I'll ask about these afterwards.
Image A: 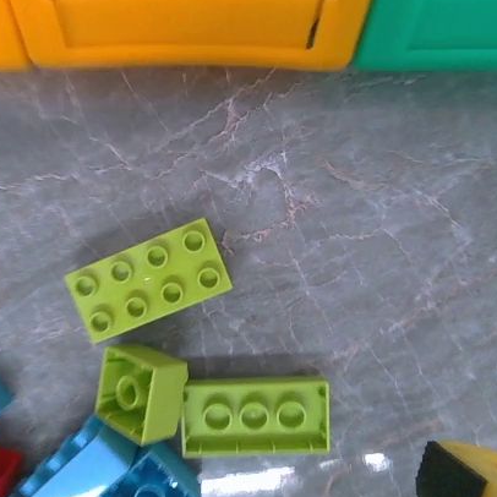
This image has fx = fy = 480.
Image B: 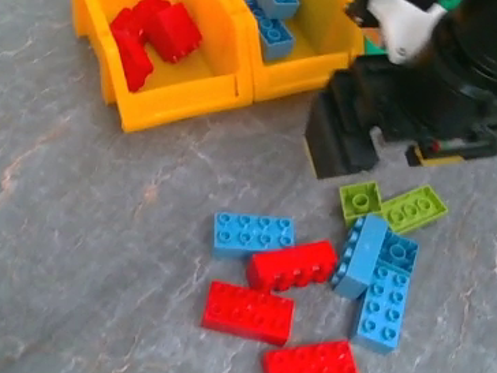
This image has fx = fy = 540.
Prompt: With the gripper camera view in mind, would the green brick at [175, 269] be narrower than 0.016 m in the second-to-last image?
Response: nope

